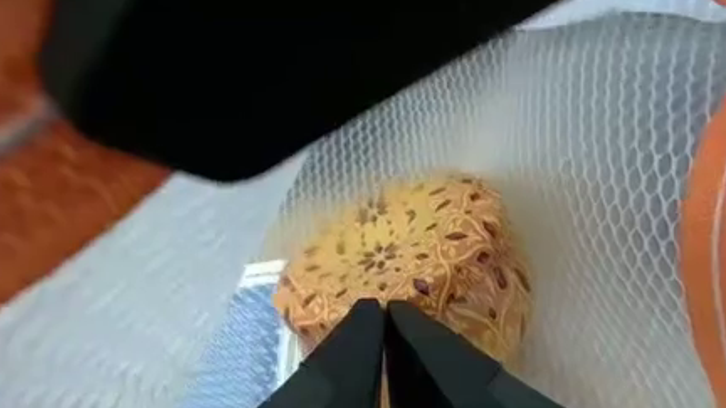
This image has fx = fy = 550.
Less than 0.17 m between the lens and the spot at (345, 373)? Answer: yes
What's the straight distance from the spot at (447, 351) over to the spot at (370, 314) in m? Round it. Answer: 0.02 m
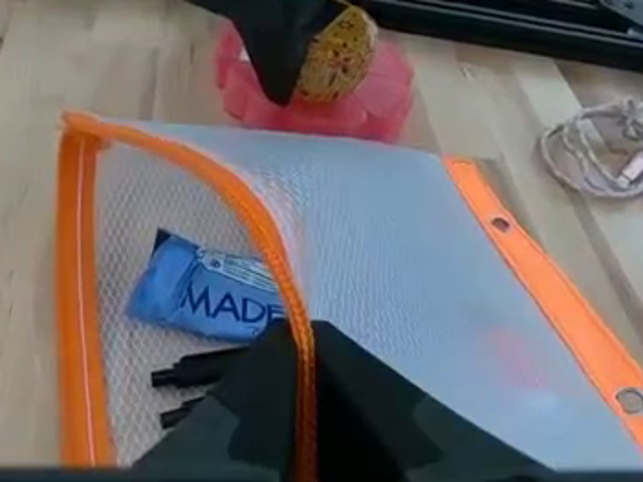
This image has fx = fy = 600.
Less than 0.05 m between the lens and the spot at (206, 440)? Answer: no
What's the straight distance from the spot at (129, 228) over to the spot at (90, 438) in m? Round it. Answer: 0.10 m
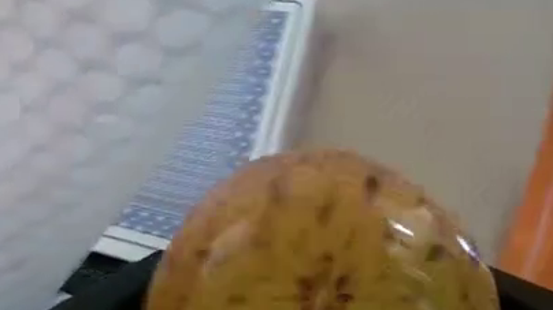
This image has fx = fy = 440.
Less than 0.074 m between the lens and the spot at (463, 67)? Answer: no
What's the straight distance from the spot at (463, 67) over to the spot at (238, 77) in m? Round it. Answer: 0.07 m
